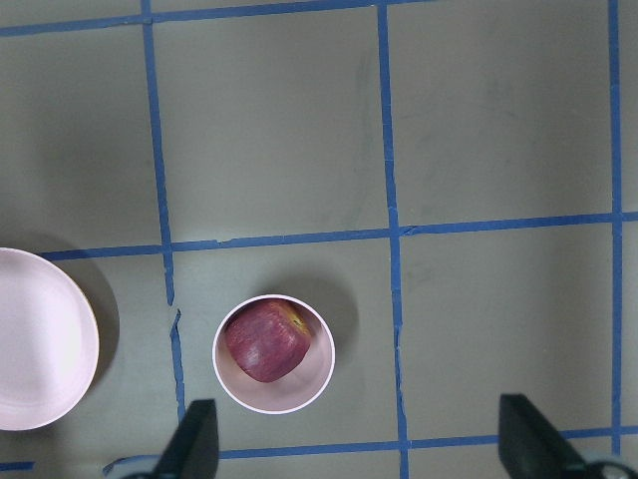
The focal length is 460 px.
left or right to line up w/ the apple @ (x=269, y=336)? left
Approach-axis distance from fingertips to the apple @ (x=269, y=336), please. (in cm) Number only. 29.7
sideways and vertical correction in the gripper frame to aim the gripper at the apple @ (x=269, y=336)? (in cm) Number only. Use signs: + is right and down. -6.6, 6.9
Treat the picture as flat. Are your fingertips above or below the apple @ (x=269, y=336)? below
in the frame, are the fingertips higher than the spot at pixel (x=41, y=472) yes
